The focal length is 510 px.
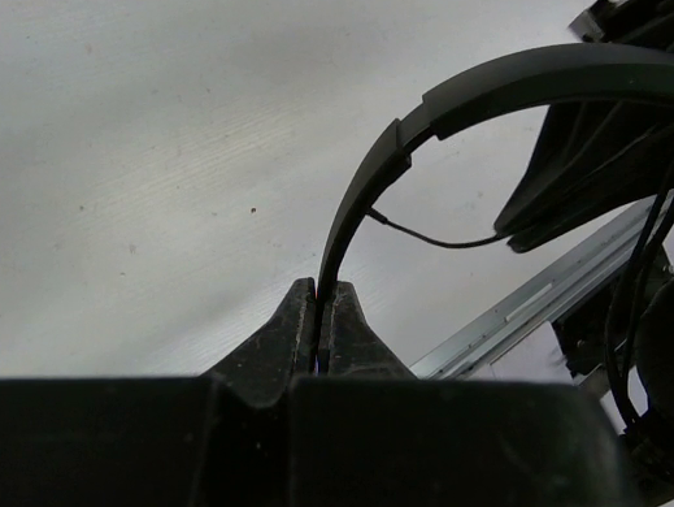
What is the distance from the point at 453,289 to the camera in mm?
496

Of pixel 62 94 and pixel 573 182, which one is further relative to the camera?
pixel 62 94

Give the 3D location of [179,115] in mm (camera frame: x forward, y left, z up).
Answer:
(396, 123, 108)

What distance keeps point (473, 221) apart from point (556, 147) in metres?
0.321

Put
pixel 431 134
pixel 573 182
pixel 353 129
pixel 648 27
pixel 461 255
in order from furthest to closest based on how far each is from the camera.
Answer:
pixel 461 255 > pixel 353 129 > pixel 573 182 > pixel 648 27 > pixel 431 134

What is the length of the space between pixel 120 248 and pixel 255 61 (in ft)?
0.616

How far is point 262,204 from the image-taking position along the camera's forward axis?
0.421 m

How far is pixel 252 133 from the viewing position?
42.0cm

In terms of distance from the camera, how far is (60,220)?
1.181 feet

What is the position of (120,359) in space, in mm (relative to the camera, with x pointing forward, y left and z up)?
(372, 157, -76)

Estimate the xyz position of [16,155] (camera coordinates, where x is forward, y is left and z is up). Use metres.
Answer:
(0.350, 0.221, 0.068)

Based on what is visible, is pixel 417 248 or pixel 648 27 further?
pixel 417 248

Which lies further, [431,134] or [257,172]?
[257,172]

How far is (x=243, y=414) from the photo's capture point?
0.043 metres

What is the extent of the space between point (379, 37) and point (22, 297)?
1.208 ft

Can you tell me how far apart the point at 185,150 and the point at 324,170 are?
0.387 ft

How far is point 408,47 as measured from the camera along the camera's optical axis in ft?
1.598

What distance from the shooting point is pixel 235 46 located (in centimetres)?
41.7

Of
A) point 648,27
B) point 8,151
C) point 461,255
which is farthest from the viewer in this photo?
point 461,255

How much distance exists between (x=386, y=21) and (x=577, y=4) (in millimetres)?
275

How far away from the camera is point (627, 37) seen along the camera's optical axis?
0.168 meters

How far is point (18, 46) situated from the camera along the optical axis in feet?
1.157

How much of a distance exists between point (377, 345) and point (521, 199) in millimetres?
129
